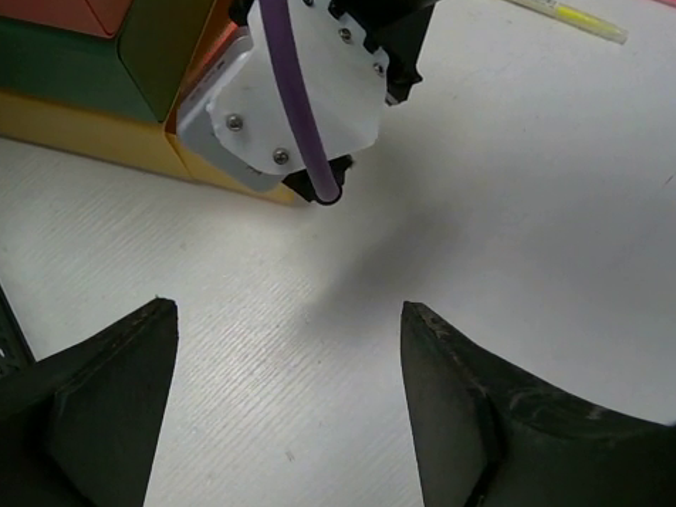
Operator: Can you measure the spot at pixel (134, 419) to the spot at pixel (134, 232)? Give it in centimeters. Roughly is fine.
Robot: 28 cm
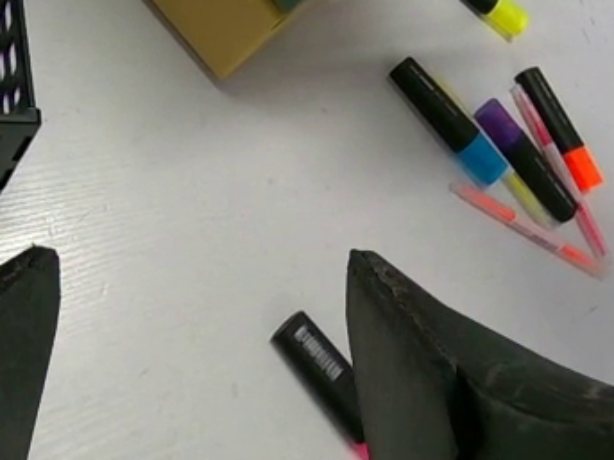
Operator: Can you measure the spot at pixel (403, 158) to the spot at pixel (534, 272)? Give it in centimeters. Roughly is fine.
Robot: 13 cm
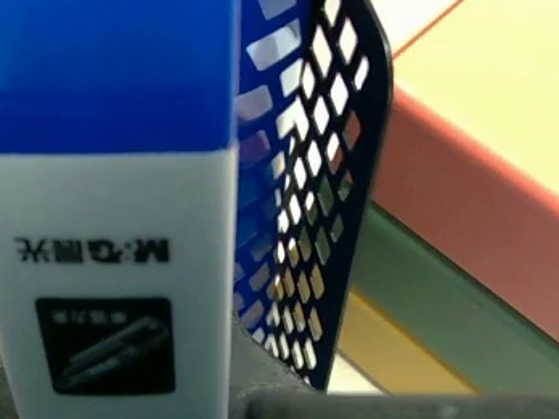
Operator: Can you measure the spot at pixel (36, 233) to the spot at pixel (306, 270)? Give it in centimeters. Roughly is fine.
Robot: 26 cm
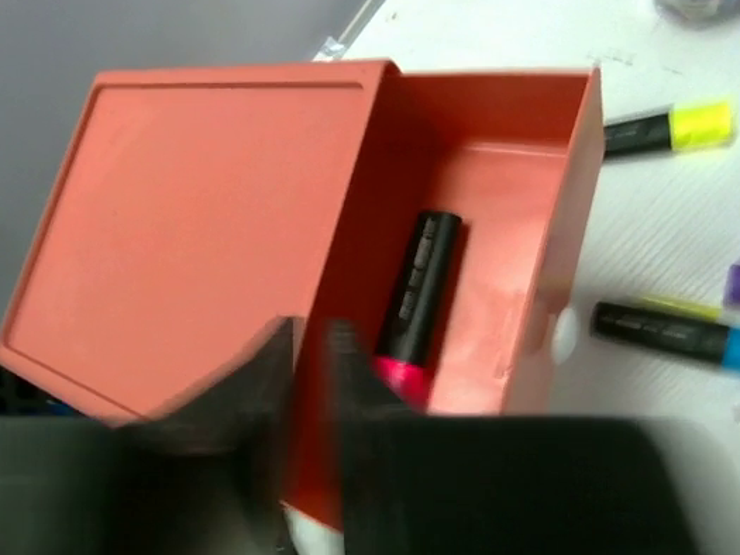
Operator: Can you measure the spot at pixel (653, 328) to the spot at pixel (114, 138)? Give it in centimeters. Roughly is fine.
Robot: 34 cm
